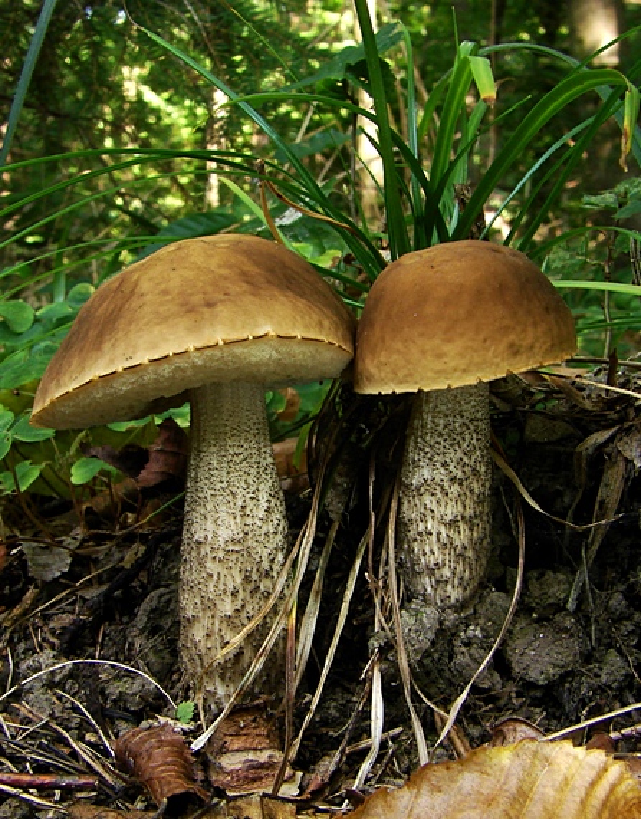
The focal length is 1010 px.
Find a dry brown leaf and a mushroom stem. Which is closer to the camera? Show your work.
Dry brown leaf: pixel (158, 762), depth ≈ 25.8 cm
Mushroom stem: pixel (229, 533), depth ≈ 29.3 cm
Comparison: 25.8 < 29.3
Answer: dry brown leaf
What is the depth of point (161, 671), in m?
0.306
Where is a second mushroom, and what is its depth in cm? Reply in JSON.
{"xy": [449, 378], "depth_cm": 25.4}
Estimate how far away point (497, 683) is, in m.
0.283
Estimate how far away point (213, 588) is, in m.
0.292
